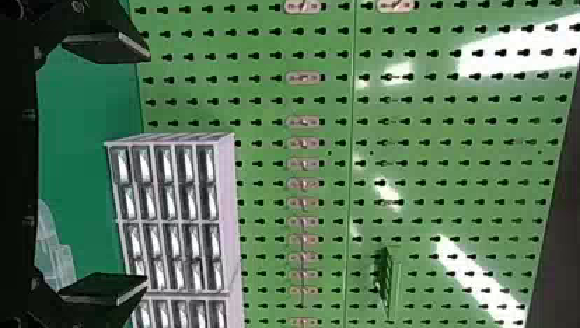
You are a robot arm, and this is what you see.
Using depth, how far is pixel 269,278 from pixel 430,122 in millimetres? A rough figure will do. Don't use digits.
Five hundred sixty-seven millimetres
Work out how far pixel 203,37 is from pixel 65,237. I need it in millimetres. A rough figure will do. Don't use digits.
Four hundred seventy-eight millimetres
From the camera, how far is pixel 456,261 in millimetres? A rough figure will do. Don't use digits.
Seven hundred seventy-seven millimetres
